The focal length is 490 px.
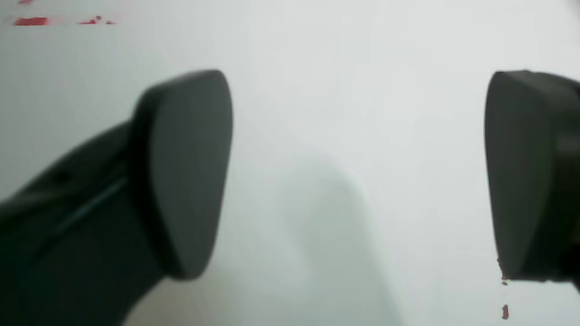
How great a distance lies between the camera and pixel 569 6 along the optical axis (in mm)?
249

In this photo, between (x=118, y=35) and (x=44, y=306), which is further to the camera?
(x=118, y=35)

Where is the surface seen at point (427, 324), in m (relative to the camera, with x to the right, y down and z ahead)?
(0.050, 0.058, 0.173)

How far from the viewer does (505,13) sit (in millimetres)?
258

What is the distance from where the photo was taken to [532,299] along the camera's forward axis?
0.167m

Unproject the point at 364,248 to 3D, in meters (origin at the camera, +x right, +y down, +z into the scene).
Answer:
(0.031, 0.034, 0.197)

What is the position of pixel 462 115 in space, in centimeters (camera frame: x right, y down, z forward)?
(8.3, -2.3, 22.3)

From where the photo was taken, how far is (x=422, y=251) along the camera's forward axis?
0.622ft

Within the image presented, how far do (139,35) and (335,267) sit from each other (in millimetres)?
203

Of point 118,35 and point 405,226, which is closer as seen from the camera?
point 405,226

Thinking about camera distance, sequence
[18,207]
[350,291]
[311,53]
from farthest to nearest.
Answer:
[311,53], [350,291], [18,207]

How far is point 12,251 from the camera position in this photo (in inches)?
2.69

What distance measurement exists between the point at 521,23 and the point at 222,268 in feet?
0.654

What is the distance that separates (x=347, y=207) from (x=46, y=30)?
24.6cm

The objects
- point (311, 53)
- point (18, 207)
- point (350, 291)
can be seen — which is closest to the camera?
point (18, 207)

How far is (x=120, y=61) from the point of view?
30.3 centimetres

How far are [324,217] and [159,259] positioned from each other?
0.400 feet

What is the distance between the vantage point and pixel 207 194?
0.106 meters

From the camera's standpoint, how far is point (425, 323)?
17.4 cm

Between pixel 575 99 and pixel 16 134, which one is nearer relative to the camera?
pixel 575 99

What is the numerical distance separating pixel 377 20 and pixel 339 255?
14.8 centimetres

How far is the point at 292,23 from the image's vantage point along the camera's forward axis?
11.49 inches

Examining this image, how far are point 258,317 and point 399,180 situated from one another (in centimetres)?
8.0
